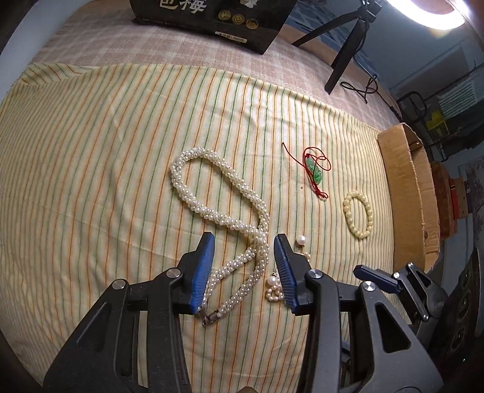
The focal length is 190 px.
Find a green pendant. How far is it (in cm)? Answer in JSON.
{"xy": [316, 175], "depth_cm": 19.1}
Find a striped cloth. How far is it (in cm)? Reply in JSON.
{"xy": [91, 210], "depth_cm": 10.8}
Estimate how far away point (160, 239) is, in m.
0.125
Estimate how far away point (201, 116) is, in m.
0.160
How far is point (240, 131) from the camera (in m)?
0.170
